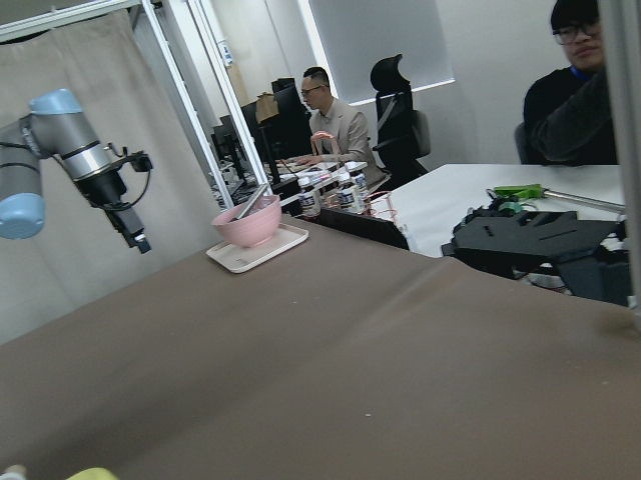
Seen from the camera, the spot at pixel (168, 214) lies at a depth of 1989 millimeters.
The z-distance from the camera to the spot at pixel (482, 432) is 443 millimeters.
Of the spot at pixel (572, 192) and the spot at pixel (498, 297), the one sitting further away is the spot at pixel (572, 192).
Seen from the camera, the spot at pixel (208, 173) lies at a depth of 2104 millimeters.
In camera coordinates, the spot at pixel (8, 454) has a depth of 708 millimeters.
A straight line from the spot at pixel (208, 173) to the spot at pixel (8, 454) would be 1532 millimeters long.
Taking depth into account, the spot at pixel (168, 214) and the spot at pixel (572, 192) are 1534 millimeters apart.
